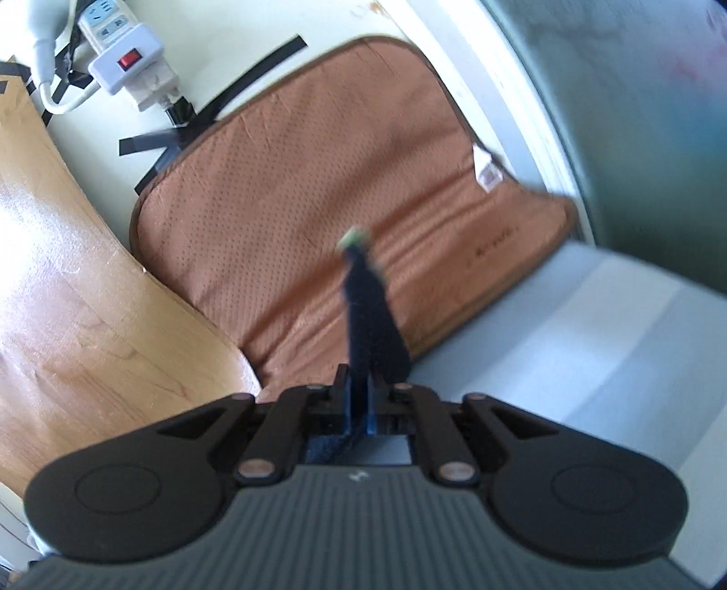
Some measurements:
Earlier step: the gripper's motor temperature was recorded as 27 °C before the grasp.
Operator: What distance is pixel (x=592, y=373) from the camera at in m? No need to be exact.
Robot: 0.14
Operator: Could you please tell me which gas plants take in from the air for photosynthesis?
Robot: Carbon dioxide
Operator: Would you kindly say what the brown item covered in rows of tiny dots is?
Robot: It looks like a padded cushion with a perforated cover.
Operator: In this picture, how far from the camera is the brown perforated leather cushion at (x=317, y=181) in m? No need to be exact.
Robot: 0.35
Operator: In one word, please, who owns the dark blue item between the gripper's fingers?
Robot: Unknown
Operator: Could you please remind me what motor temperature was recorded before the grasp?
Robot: The recorded motor temperature was 27 °C.
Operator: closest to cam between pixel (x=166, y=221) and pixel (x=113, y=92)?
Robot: pixel (x=113, y=92)
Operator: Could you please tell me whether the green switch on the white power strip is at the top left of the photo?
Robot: It's there, but it's red.
